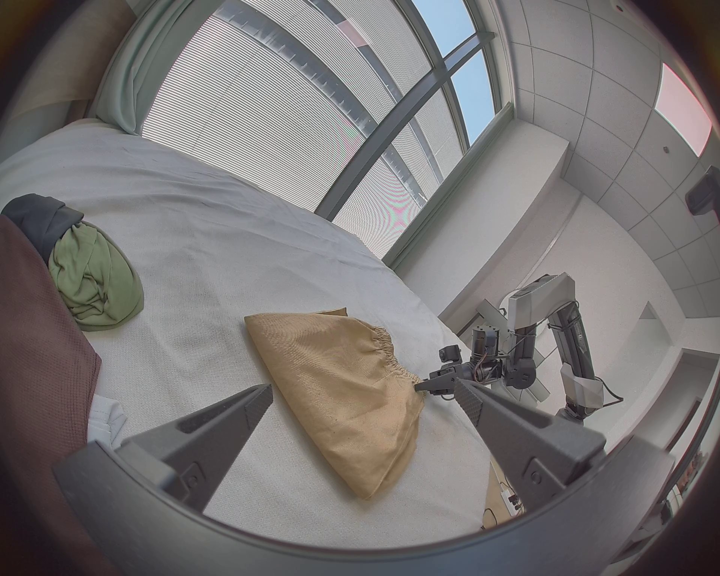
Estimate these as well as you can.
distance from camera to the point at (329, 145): 45 in
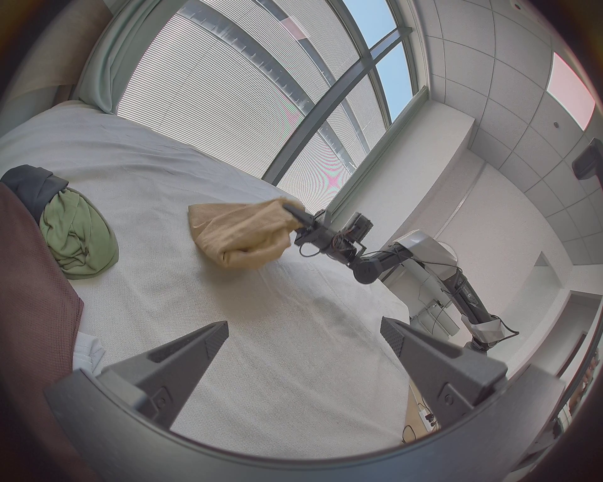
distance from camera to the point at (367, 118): 61 in
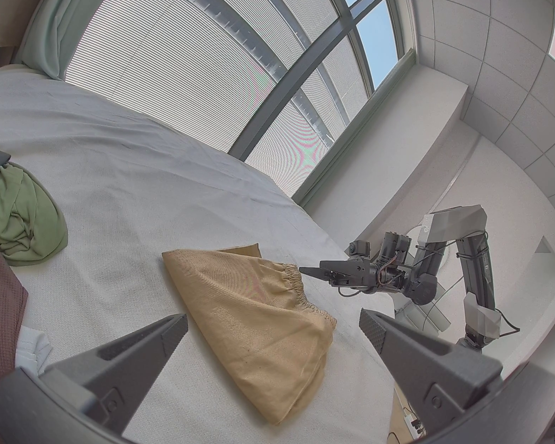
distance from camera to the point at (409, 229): 88 in
